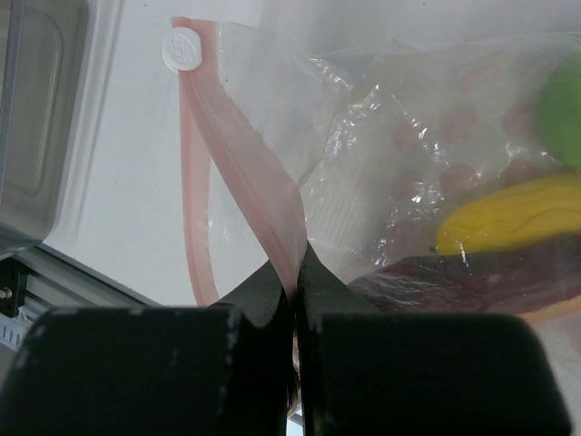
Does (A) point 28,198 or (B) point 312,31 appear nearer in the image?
(B) point 312,31

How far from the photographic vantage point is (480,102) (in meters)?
0.246

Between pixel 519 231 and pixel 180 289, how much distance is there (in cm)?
27.9

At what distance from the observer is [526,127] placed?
0.789 feet

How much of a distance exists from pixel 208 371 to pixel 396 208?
0.256 meters

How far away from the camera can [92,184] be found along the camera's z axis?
33.1 centimetres

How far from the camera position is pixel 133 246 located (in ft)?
1.066

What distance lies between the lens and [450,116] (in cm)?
25.3

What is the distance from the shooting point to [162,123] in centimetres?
29.4

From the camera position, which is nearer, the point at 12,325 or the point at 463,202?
the point at 463,202

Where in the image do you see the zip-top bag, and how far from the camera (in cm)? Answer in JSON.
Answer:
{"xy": [363, 136], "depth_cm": 27.3}

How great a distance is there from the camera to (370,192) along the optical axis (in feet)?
0.914

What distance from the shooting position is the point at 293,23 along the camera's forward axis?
250 mm

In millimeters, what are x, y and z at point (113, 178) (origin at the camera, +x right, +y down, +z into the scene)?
(-163, -28, 321)

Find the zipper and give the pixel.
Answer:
[250, 182]

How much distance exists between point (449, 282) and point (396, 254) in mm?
44

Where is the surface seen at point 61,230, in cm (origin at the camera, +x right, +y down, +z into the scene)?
(-23.2, 2.3, 35.0)

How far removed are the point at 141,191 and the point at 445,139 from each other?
0.258m

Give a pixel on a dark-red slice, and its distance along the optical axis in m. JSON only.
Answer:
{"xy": [472, 277], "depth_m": 0.248}

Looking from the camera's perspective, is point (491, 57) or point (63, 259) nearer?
point (491, 57)

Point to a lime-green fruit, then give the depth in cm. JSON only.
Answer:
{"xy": [563, 109], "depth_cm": 22.6}
